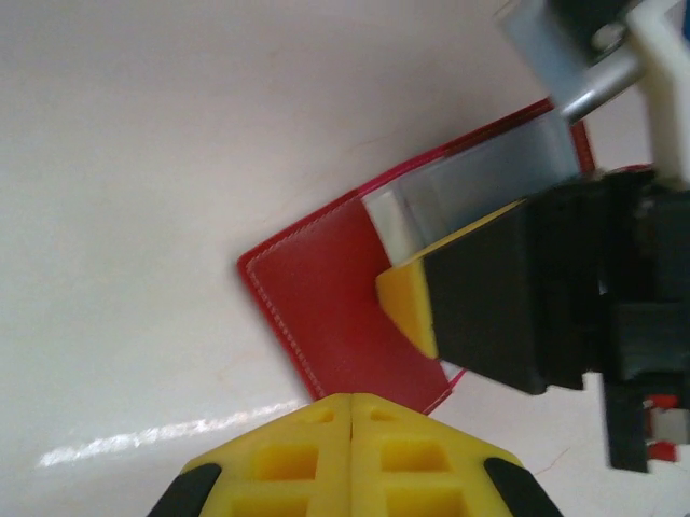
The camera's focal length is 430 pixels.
Distance from the fingertips to the red card holder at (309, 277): 7.9 cm.
